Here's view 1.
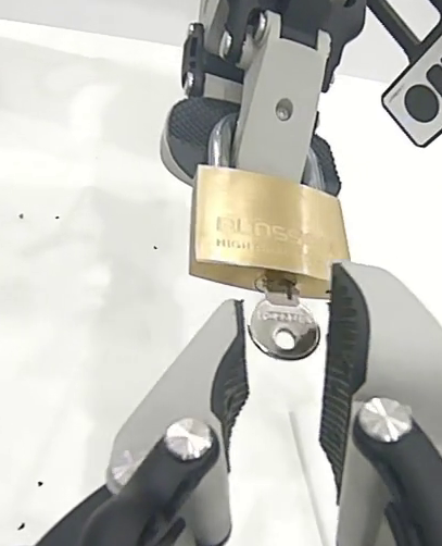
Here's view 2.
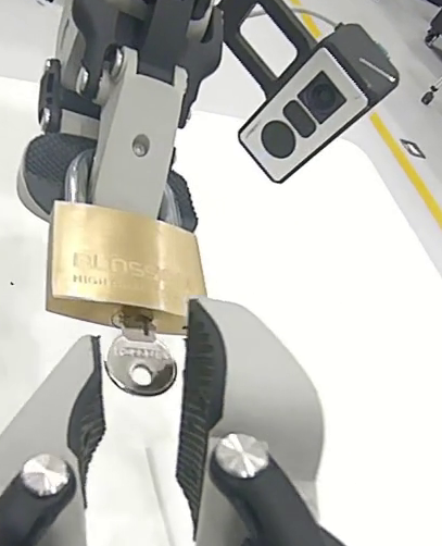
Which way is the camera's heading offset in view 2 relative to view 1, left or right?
right

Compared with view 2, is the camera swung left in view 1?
yes

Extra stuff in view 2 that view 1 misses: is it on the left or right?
right

